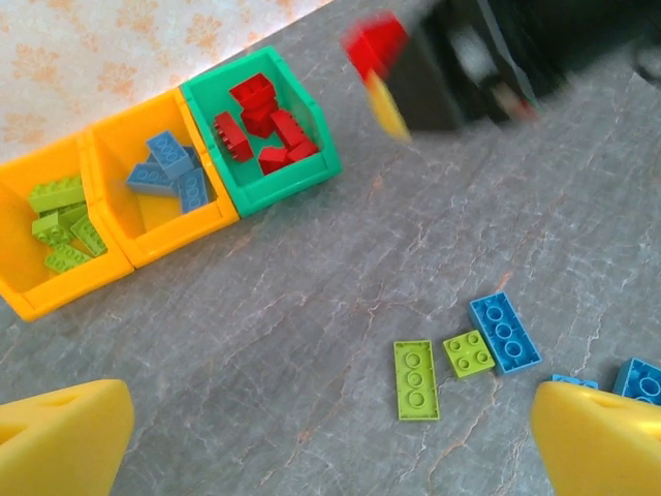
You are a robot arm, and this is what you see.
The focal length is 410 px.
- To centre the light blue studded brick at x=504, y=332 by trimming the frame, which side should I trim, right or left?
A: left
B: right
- A
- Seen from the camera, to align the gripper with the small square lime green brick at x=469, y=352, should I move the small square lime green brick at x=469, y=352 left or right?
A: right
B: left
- B
